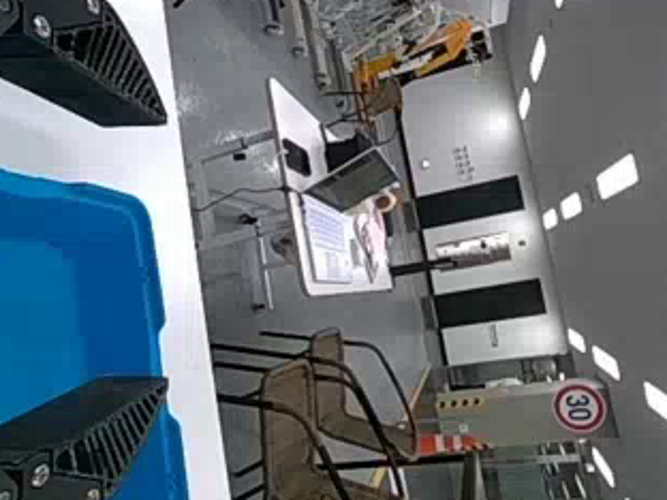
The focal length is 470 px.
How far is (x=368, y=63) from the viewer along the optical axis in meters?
6.358

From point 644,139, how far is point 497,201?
4297mm

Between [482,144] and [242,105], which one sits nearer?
[242,105]

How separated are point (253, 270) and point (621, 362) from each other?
5.486 metres

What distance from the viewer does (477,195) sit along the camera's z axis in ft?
27.454

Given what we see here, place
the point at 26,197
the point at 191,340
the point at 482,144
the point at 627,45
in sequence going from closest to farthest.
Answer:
the point at 26,197 → the point at 191,340 → the point at 627,45 → the point at 482,144

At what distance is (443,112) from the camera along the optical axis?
8310 mm

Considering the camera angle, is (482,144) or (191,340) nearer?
(191,340)

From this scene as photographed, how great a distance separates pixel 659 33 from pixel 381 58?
3.501 meters

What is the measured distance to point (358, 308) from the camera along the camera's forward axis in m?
4.504

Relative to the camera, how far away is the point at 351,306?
14.069ft

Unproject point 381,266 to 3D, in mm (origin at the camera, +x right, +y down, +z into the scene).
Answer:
(213, 71, 2061)

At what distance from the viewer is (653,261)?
4337mm

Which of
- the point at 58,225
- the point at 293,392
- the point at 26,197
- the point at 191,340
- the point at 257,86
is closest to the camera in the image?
the point at 26,197

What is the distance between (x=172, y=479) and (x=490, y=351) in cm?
927.2

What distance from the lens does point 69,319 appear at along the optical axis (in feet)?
1.372

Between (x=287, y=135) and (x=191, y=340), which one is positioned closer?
(x=191, y=340)

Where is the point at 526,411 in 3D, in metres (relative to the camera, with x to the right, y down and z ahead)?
(3.067, 2.562, 7.330)

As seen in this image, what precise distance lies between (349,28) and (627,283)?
427.2 cm

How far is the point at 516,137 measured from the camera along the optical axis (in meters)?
8.069

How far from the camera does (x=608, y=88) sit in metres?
4.562

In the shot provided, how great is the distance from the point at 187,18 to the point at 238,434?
6.801 ft

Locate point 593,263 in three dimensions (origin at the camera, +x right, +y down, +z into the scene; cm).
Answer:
(352.5, 18.9, 626.4)
